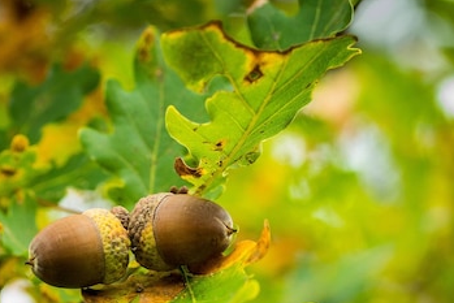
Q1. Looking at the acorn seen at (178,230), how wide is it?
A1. 0.018 m

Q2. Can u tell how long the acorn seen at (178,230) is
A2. 0.026 m

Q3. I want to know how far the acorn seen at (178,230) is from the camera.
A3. 0.303 m

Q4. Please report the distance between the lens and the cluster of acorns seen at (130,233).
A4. 0.316 m

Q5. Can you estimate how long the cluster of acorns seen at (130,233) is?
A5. 0.052 m

